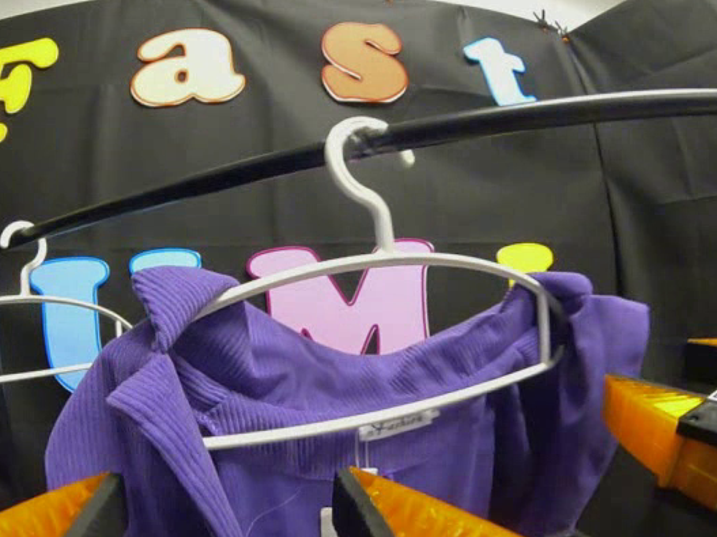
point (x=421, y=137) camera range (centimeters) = 25.8
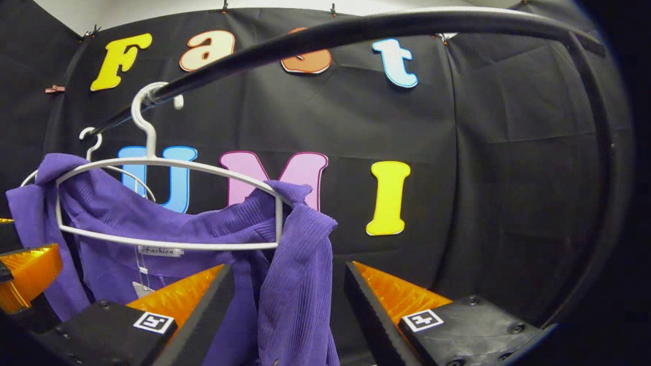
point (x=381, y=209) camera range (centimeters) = 78.8
